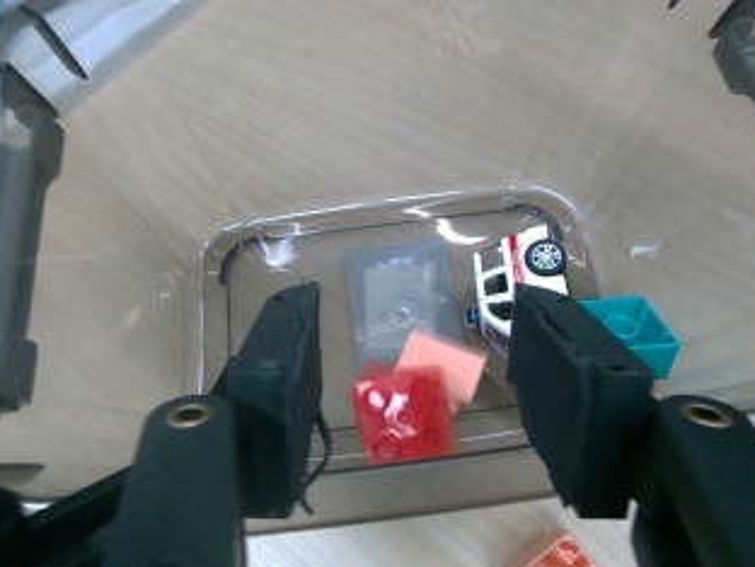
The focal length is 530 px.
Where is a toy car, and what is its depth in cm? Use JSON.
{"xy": [523, 260], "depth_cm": 21.7}
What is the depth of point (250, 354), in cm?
7.9
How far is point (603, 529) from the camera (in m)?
0.22
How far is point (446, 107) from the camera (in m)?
0.30
